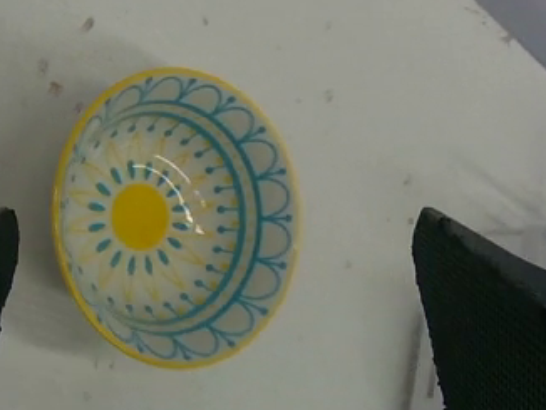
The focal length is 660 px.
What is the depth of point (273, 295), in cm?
29.4
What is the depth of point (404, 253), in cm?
43.4
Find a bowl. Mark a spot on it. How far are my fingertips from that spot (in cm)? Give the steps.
Where the fingertips would meet: pixel (207, 257), depth ≈ 14.8 cm
Bowl: pixel (175, 211), depth ≈ 31.6 cm
Ahead = object depth − fingertip depth = 31.6 − 14.8 = 16.8 cm
Right of the fingertips ≈ -2.5 cm
Down from the fingertips ≈ 0.6 cm
Straight-line distance = √(ahead² + right² + down²) = √(16.8² + (-2.5)² + 0.6²) = 17.0 cm
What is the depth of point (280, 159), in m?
0.304
